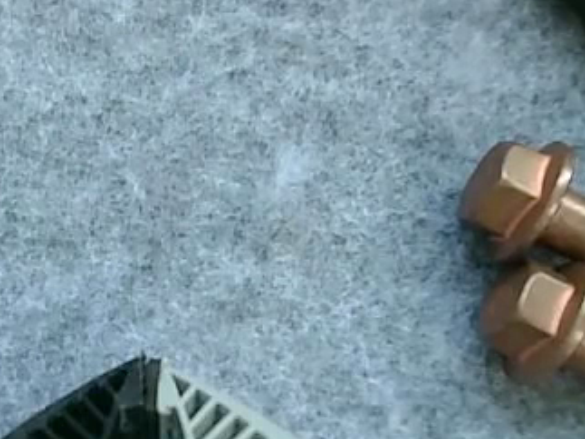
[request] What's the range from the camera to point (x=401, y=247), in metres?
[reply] 0.139 m
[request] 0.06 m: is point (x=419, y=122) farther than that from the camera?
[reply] yes
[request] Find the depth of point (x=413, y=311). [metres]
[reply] 0.138 m
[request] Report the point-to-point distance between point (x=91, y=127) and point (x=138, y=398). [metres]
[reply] 0.049 m
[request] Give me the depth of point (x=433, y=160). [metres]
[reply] 0.142 m
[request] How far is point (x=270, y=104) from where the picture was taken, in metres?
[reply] 0.141 m
